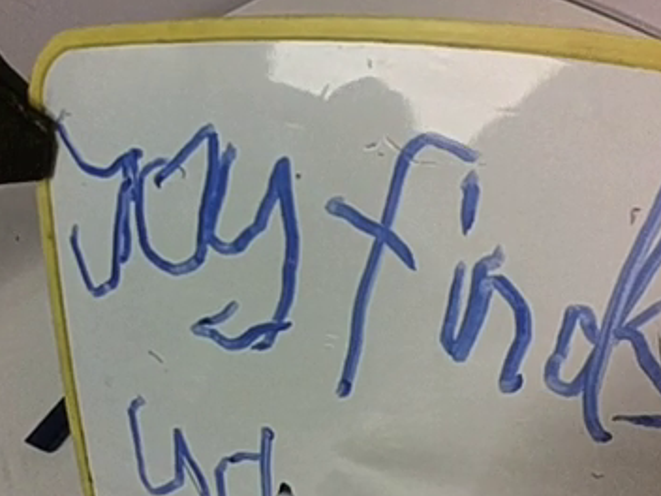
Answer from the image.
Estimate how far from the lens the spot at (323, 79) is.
approximately 140 mm
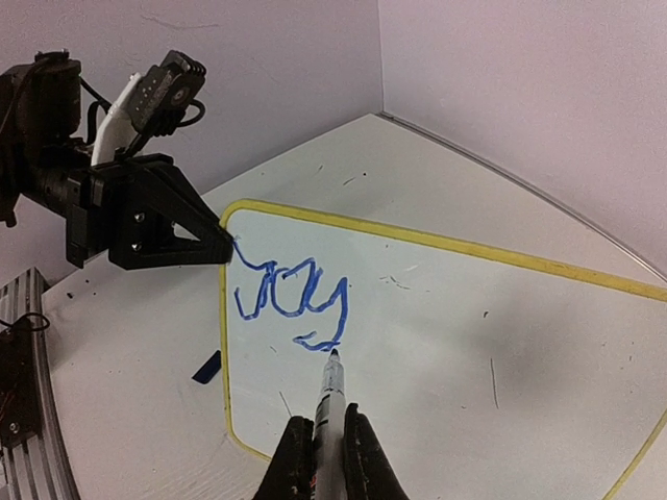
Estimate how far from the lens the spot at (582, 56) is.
approximately 338 mm
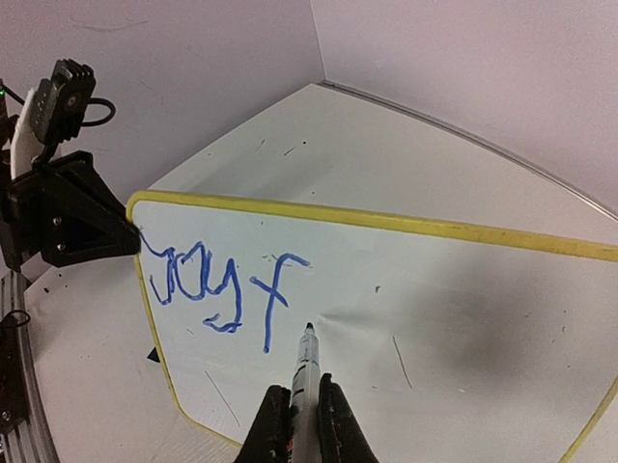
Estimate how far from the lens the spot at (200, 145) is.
approximately 596 mm
